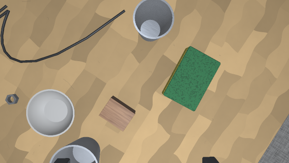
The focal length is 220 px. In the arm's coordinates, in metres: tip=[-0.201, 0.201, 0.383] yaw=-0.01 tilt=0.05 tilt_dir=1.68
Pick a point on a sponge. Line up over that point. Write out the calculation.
Sponge: at (191, 78)
Spot straight below the gripper: (137, 103)
Offset right in the picture ≈ 0.102 m
Offset up in the picture ≈ 0.053 m
Picture right, in the arm's axes = (cos(yaw), sin(yaw)) = (cos(-0.01), sin(-0.01)) = (1.000, -0.010)
Picture up, in the arm's axes = (-sin(yaw), cos(yaw)) = (0.010, 1.000)
Move = offset right · picture right + offset up · picture up = 0.102 · (1.000, -0.010) + 0.053 · (0.010, 1.000) = (0.103, 0.052) m
Target = tip + move = (-0.201, 0.201) + (0.103, 0.052) = (-0.098, 0.253) m
Distance to move = √(0.103² + 0.052²) = 0.115 m
Lined up before the move (within 0.02 m)? 0.115 ≥ 0.02, so no
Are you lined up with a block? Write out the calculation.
Block: at (117, 113)
Spot straight below the gripper: (137, 103)
Offset right in the picture ≈ -0.038 m
Offset up in the picture ≈ -0.013 m
Picture right, in the arm's axes = (cos(yaw), sin(yaw)) = (cos(-0.01), sin(-0.01)) = (1.000, -0.010)
Picture up, in the arm's axes = (-sin(yaw), cos(yaw)) = (0.010, 1.000)
Move = offset right · picture right + offset up · picture up = -0.038 · (1.000, -0.010) + (-0.013) · (0.010, 1.000) = (-0.038, -0.013) m
Target = tip + move = (-0.201, 0.201) + (-0.038, -0.013) = (-0.239, 0.188) m
Distance to move = √((-0.038)² + (-0.013)²) = 0.040 m
Lined up (within 0.02 m)? 0.040 ≥ 0.02, so no
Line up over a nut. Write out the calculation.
Nut: at (9, 100)
Spot straight below the gripper: (137, 103)
Offset right in the picture ≈ -0.258 m
Offset up in the picture ≈ 0.006 m
Picture right, in the arm's axes = (cos(yaw), sin(yaw)) = (cos(-0.01), sin(-0.01)) = (1.000, -0.010)
Picture up, in the arm's axes = (-sin(yaw), cos(yaw)) = (0.010, 1.000)
Move = offset right · picture right + offset up · picture up = -0.258 · (1.000, -0.010) + 0.006 · (0.010, 1.000) = (-0.258, 0.009) m
Target = tip + move = (-0.201, 0.201) + (-0.258, 0.009) = (-0.459, 0.210) m
Distance to move = √((-0.258)² + 0.009²) = 0.258 m
Lined up before the move (within 0.02 m)? 0.258 ≥ 0.02, so no
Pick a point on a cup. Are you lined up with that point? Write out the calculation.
Cup: at (79, 152)
Spot straight below the gripper: (137, 103)
Offset right in the picture ≈ -0.119 m
Offset up in the picture ≈ -0.101 m
Picture right, in the arm's axes = (cos(yaw), sin(yaw)) = (cos(-0.01), sin(-0.01)) = (1.000, -0.010)
Picture up, in the arm's axes = (-sin(yaw), cos(yaw)) = (0.010, 1.000)
Move = offset right · picture right + offset up · picture up = -0.119 · (1.000, -0.010) + (-0.101) · (0.010, 1.000) = (-0.120, -0.100) m
Target = tip + move = (-0.201, 0.201) + (-0.120, -0.100) = (-0.321, 0.101) m
Distance to move = √((-0.120)² + (-0.100)²) = 0.156 m
Lined up (within 0.02 m)? 0.156 ≥ 0.02, so no
